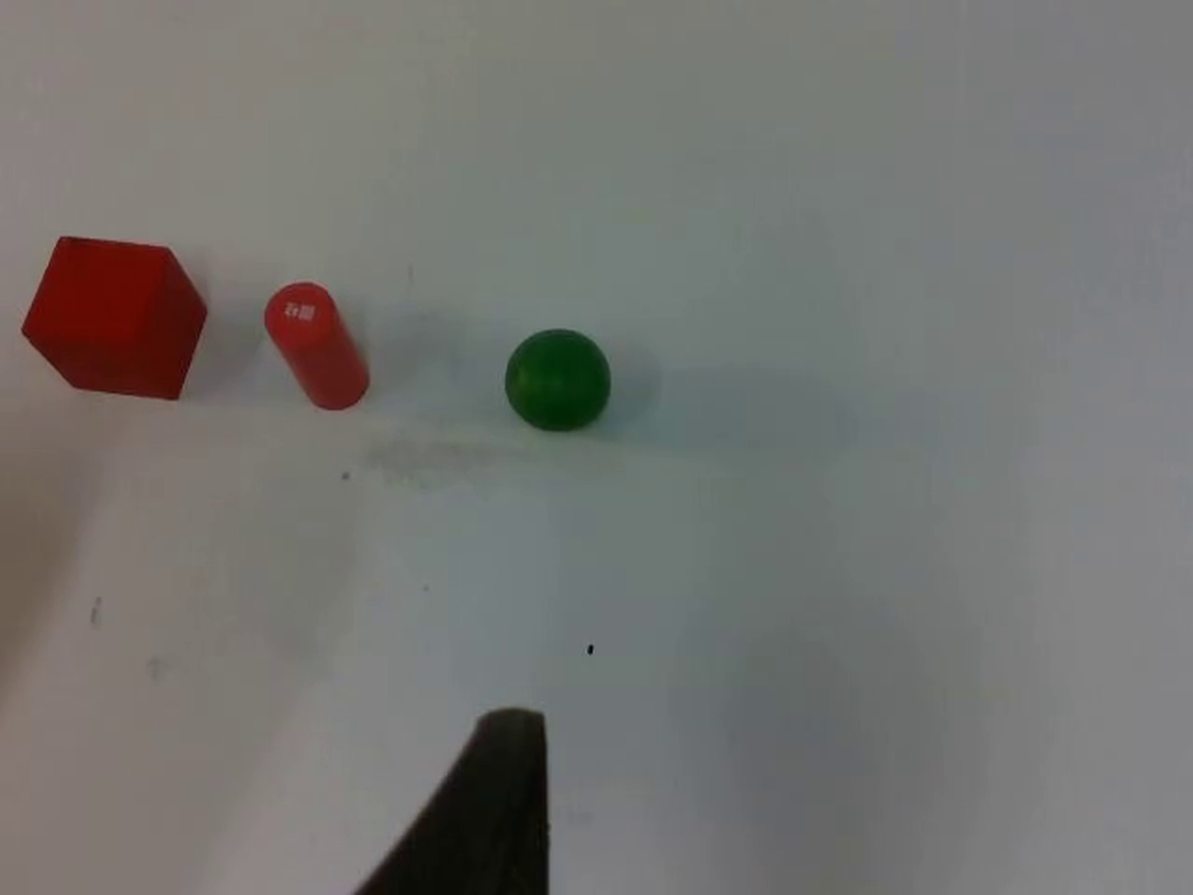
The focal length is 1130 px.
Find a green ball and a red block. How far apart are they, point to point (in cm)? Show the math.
Green ball: pixel (556, 373), depth ≈ 46.2 cm
Red block: pixel (118, 316), depth ≈ 46.7 cm
Offset across the image ≈ 18.0 cm
Depth offset = 46.7 - 46.2 = 0.5 cm
Straight-line distance = √(offset across the image² + depth offset²) = √(18.0² + 0.5²) = 18.0 cm
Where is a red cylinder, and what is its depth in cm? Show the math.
Location: (304, 325)
Edges: (287, 364), (345, 330)
Size in pixels = √((345 - 287)² + (364 - 330)²) = 67 px
True size ≈ 2.7 cm
Depth = focal length × true size / size in pixels = 1130 × 2.7 / 67 = 45.5 cm
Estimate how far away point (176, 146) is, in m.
0.568
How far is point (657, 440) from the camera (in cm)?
48.9
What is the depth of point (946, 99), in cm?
55.8
